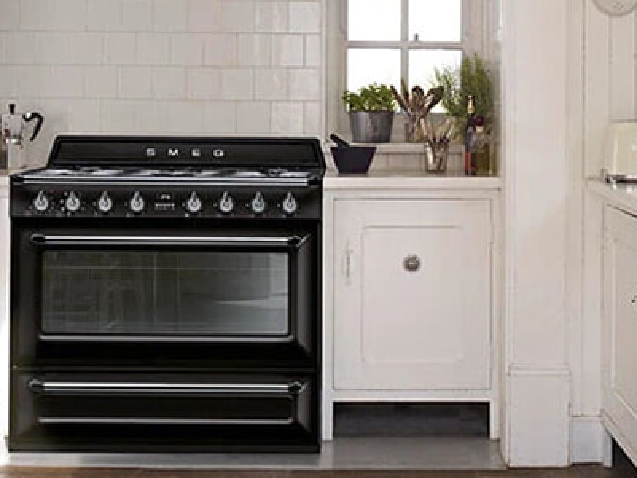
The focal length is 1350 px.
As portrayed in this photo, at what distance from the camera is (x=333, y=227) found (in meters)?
4.60

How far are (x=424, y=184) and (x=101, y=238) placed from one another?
1094mm

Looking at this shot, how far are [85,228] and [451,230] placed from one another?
1231mm

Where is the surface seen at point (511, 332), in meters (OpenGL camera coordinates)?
(0.64, -0.31, -4.44)

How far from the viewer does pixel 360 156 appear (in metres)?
4.82

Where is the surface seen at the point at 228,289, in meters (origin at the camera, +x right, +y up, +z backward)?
(-0.30, -0.17, -4.55)

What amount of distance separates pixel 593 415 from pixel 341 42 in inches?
72.8

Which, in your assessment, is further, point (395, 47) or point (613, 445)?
point (395, 47)

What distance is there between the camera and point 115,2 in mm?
5268

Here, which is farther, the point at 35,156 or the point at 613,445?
the point at 35,156

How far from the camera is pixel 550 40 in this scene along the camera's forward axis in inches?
171

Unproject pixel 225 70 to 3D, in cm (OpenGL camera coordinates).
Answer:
(-36, 65, -528)

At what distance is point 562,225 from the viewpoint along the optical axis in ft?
14.4

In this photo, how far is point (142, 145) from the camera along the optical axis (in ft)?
16.7

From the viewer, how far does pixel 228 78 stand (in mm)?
5279

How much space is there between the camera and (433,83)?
5311 millimetres

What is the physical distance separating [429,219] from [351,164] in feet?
1.29

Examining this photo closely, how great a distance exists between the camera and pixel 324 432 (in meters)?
4.67

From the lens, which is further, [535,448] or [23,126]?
[23,126]

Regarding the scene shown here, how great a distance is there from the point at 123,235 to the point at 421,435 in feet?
4.17

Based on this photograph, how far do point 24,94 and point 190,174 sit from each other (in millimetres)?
1084
